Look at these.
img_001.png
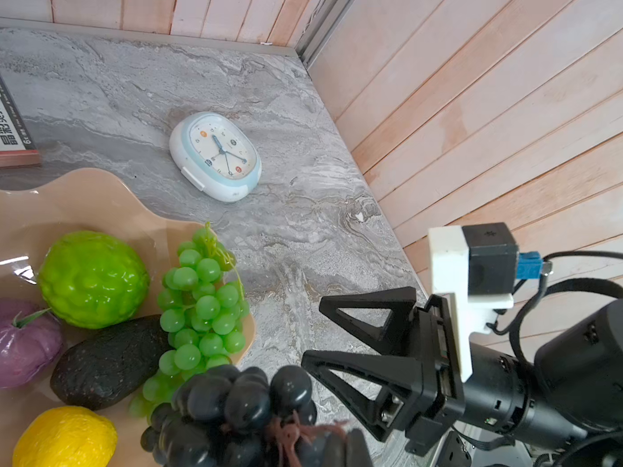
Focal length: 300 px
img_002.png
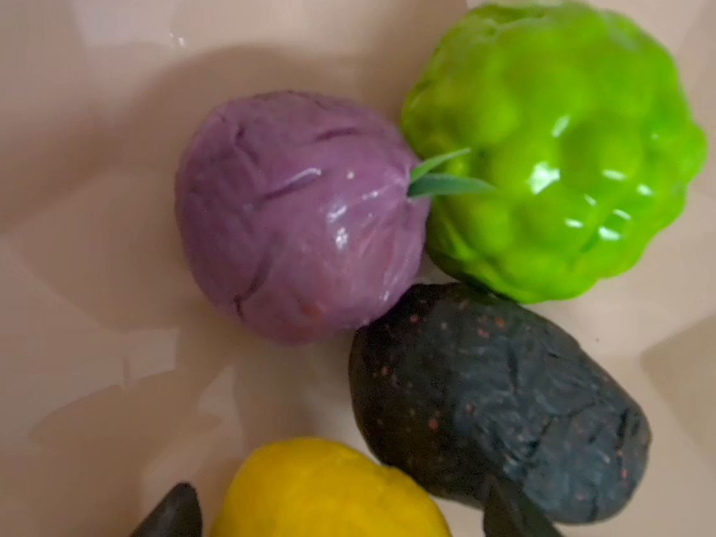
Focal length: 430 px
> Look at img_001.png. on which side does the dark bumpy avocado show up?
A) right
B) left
B) left
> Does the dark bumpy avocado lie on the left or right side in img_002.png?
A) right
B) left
A) right
